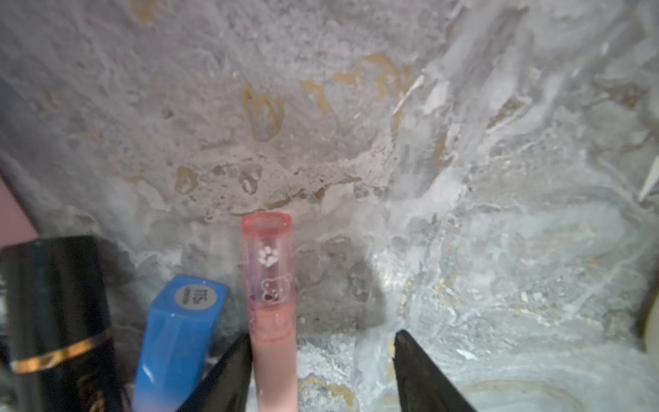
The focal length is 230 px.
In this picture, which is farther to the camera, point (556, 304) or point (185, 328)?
point (556, 304)

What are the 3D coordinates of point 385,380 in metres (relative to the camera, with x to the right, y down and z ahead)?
(0.030, 0.075, 0.110)

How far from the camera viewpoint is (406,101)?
0.078 meters

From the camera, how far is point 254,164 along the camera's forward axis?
3.05 inches

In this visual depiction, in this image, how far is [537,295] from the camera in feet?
0.357

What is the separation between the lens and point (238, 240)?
8.3cm

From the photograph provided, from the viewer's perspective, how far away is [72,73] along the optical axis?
0.212 feet

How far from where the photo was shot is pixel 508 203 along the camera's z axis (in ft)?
0.309

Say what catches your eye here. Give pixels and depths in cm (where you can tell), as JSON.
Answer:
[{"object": "gold band", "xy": [62, 355]}, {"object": "clear pink lipstick tube", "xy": [272, 303]}, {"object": "blue-ended stick", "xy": [181, 320], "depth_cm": 7.0}]

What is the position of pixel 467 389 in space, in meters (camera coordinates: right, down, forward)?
(0.075, 0.087, 0.120)

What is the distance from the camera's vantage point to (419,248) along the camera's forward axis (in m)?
0.094

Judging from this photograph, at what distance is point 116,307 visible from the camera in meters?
0.084

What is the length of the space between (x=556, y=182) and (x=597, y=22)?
5.2cm

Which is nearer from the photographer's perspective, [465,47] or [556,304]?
[465,47]

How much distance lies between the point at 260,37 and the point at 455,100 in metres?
0.067

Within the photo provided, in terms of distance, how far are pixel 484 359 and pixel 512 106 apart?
0.110 m

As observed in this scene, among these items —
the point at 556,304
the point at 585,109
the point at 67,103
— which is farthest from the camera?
the point at 556,304

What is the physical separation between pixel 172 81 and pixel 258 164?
1.29 inches
